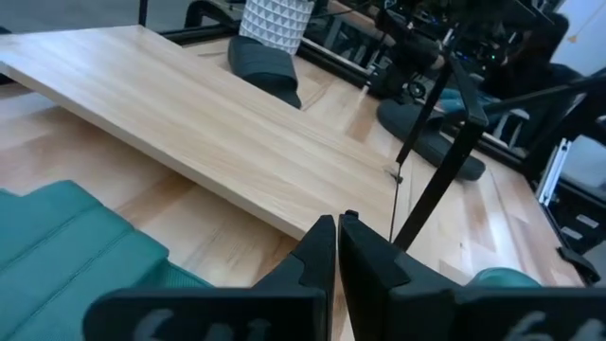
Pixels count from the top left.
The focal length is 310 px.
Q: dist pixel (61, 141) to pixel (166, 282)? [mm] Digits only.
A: 186
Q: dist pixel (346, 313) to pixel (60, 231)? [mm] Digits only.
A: 200
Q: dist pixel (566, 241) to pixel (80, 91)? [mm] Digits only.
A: 714
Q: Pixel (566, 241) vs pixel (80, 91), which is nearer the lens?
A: pixel (80, 91)
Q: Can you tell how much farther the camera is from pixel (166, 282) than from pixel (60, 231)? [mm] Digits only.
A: 33
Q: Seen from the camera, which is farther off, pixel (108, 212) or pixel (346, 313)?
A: pixel (346, 313)
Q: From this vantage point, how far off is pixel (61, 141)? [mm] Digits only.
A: 272
